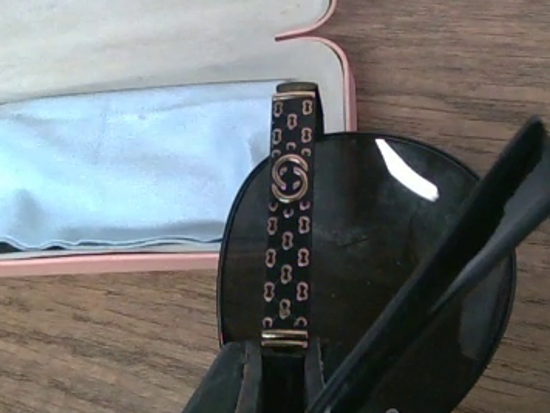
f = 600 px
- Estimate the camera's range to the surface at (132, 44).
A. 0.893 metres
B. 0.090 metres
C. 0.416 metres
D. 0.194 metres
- D
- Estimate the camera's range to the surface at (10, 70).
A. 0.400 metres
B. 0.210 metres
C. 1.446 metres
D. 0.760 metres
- B
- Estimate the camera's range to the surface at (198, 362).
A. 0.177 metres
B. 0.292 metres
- A
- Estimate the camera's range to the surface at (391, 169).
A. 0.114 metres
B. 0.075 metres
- A
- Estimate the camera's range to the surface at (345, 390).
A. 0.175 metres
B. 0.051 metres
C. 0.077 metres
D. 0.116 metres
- C
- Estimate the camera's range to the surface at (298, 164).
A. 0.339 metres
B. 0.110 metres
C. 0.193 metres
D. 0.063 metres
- B
